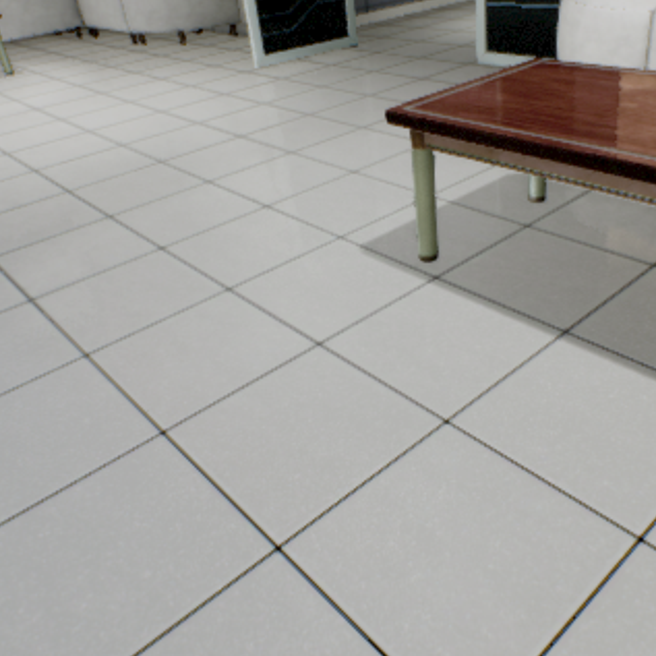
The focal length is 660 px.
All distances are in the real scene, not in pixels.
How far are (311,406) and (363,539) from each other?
441 millimetres

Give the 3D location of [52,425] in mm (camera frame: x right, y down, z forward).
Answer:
(-708, 246, 1805)

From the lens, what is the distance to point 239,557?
137 centimetres

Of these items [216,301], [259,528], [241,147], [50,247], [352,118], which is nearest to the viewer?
[259,528]

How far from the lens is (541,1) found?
13.6 feet

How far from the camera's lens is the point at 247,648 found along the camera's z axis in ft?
3.95

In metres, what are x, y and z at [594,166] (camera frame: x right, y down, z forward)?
(0.65, -0.39, 1.53)

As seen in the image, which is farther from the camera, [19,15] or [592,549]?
[19,15]

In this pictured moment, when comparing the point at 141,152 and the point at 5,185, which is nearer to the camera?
the point at 5,185

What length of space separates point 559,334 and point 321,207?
129cm

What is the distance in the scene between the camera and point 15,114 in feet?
16.0

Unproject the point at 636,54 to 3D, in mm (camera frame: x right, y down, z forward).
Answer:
(1418, -1256, 2861)

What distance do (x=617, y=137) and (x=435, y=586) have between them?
3.76ft

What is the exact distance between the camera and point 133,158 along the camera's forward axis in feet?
12.1

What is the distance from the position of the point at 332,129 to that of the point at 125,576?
2902 millimetres

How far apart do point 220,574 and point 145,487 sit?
0.33 m

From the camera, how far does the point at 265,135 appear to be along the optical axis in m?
3.78

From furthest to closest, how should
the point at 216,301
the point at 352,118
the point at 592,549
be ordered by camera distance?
the point at 352,118
the point at 216,301
the point at 592,549

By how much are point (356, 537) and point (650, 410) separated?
76 cm

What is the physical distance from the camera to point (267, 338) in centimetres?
201

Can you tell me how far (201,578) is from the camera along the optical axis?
134cm

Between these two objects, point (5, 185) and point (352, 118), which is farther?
point (352, 118)

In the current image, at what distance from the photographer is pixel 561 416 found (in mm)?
1562
